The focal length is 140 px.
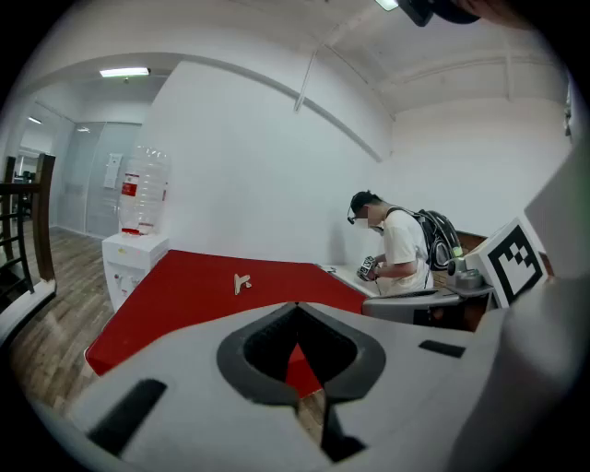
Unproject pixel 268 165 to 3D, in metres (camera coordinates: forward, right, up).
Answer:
(0.957, -0.198, 0.519)

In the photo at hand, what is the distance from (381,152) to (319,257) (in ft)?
5.092

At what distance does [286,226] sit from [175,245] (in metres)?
0.823

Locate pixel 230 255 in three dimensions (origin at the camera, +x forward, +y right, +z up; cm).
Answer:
(95.7, -47.1, -14.9)

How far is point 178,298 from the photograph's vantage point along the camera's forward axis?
0.410m

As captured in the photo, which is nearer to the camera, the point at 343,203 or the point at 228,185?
the point at 228,185

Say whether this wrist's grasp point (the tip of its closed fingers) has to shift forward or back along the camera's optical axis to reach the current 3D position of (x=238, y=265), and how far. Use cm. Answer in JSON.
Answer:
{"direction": "forward", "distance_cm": 75.9}

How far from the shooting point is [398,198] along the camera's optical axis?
146.7cm

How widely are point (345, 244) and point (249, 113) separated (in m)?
1.504

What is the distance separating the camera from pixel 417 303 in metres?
0.093

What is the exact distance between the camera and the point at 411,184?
1341 millimetres

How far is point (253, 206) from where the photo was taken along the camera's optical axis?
971mm

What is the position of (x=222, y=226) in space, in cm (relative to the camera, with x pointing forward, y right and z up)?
(89.4, -50.2, 6.3)

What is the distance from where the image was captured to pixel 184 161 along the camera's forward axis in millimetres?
692

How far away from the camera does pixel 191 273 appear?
0.596 metres

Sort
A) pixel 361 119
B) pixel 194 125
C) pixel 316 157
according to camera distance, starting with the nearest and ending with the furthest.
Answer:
1. pixel 194 125
2. pixel 316 157
3. pixel 361 119

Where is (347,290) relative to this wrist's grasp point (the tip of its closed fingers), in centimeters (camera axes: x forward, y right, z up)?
(77.8, 34.7, -32.8)

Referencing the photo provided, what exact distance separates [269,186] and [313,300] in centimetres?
82.0

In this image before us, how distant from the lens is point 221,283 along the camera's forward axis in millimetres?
612

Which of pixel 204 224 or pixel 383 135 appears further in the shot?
pixel 383 135

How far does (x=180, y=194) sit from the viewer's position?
0.723 m

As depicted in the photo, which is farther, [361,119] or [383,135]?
[383,135]

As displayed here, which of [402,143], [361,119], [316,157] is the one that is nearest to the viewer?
[316,157]

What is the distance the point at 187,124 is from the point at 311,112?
3.305 feet

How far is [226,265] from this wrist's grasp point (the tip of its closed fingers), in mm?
830

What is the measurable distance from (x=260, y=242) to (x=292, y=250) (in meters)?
0.294

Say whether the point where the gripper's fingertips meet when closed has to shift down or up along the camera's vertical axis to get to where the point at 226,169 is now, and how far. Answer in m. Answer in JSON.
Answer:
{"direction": "up", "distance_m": 0.500}
